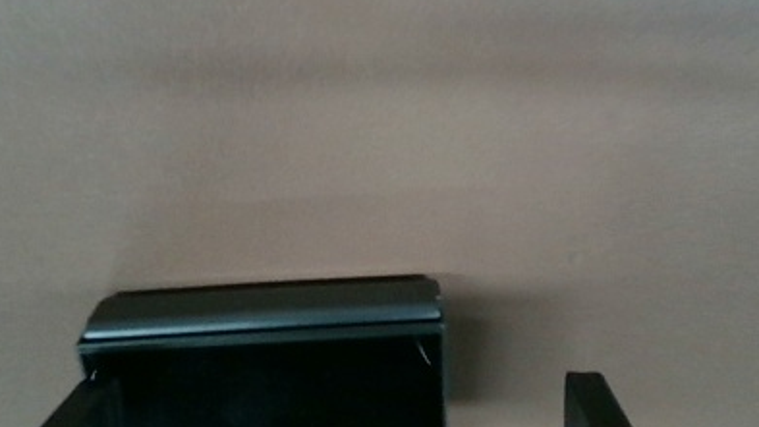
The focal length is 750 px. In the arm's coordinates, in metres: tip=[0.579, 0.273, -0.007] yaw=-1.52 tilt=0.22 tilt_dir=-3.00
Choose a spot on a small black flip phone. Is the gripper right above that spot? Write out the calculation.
Small black flip phone: at (273, 408)
Going straight down, the gripper lands at: (347, 390)
Error right in the image: about -0.014 m
Error up in the image: about 0.007 m (measured in the arm's xy plane; from this camera angle, the point appears below the landing spot)
Image right, in the arm's axes = (cos(yaw), sin(yaw)) = (cos(-1.52), sin(-1.52)) = (0.051, -0.999)
Image up, in the arm's axes = (-sin(yaw), cos(yaw)) = (0.999, 0.051)
Move = error right * image right + error up * image up = -0.014 * (0.051, -0.999) + 0.007 * (0.999, 0.051) = (0.006, 0.014) m
New position = tip + move = (0.579, 0.273) + (0.006, 0.014) = (0.585, 0.287) m
Distance to move = sqrt(0.006^2 + 0.014^2) = 0.015 m
Lined up (within 0.02 m)? 0.015 < 0.02, so yes
